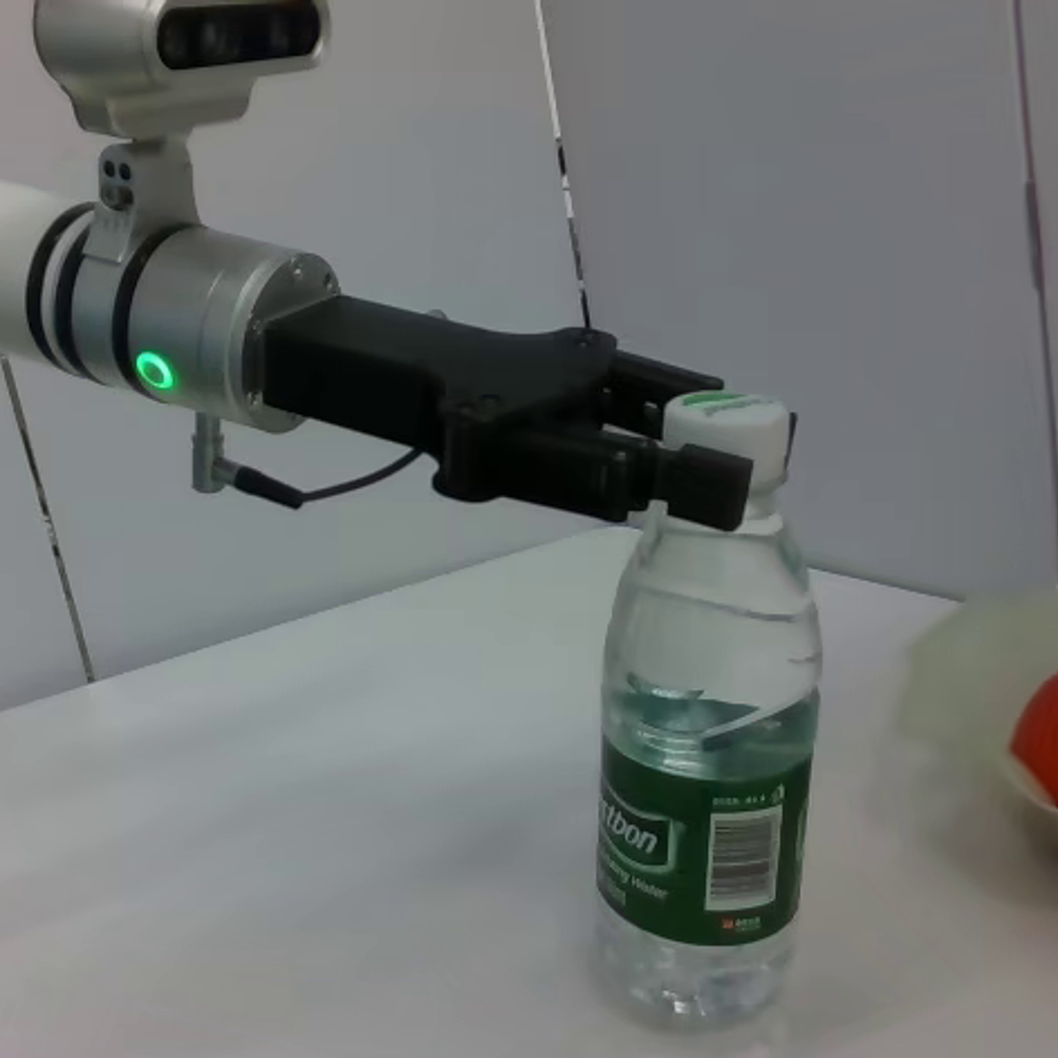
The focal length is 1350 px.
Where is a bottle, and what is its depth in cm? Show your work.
Position in the image: (711, 651)
Opposite edges: (686, 1022), (733, 396)
Size in the image = sqrt((733 - 686)^2 + (1022 - 396)^2) = 628 px
Real size: about 18.8 cm
Distance from the camera = focal length * real size / size in the image = 1350 * 18.8 / 628 = 40.4 cm
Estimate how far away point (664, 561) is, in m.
0.375
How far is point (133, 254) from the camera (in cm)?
39.9
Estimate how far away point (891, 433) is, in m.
0.731
